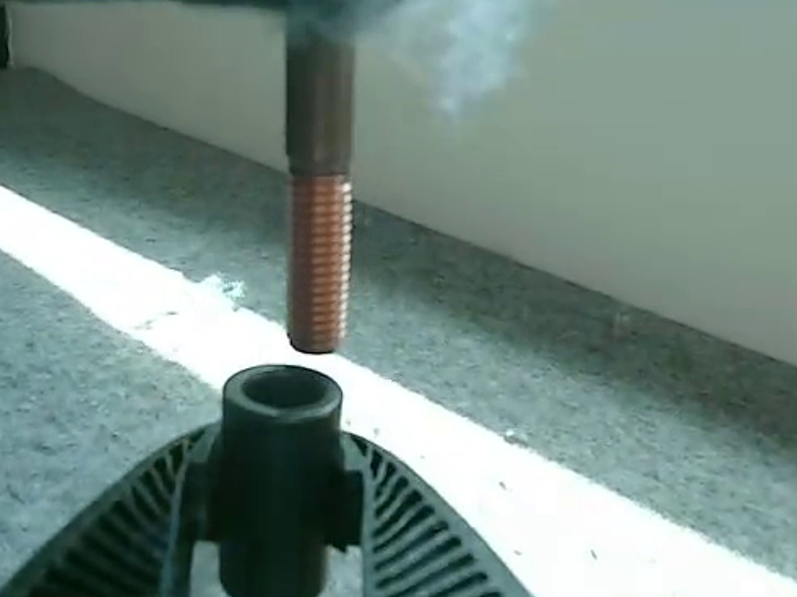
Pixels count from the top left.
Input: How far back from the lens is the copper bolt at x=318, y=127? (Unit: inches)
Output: 4.2 in.
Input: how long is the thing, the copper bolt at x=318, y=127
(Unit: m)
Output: 0.047 m.
